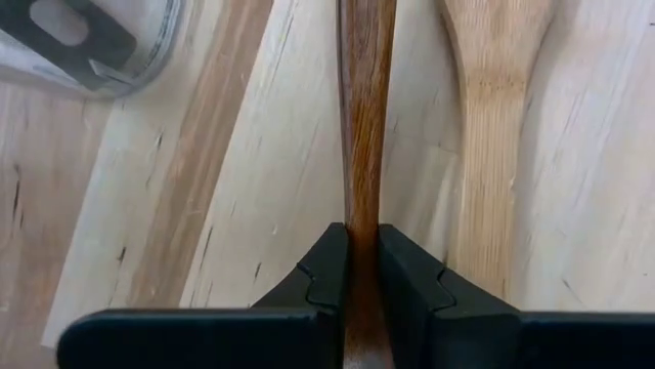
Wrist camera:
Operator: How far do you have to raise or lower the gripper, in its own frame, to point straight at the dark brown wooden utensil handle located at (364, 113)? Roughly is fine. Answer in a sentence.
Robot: According to the wrist camera, the dark brown wooden utensil handle located at (364, 113) sits relative to the claw's center line at 42 millimeters up.
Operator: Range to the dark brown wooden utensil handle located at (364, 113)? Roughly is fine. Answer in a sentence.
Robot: From the viewpoint of this photo, the dark brown wooden utensil handle located at (364, 113) is 99 millimeters away.
